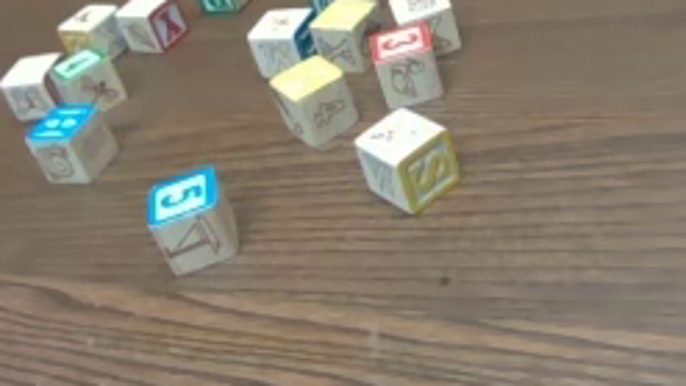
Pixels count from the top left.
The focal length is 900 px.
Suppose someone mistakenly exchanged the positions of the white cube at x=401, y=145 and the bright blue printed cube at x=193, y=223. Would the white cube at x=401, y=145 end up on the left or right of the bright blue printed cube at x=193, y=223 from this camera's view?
left

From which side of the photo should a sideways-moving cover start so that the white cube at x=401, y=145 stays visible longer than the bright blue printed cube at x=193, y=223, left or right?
left

